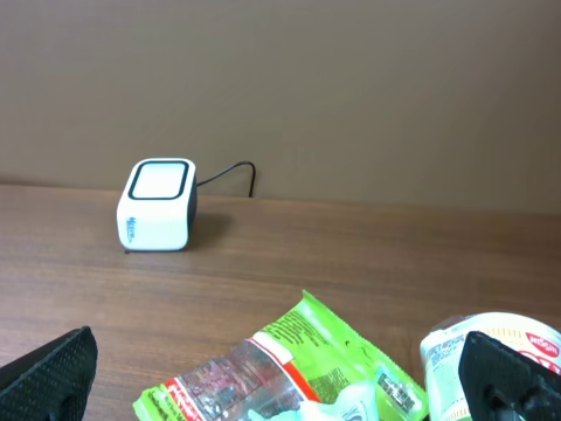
The spot at pixel (x=228, y=69) is at a depth of 56.2 centimetres.
The depth of the spot at pixel (x=53, y=208) is 61.0 centimetres.
The depth of the spot at pixel (x=461, y=298) is 40.8 centimetres.
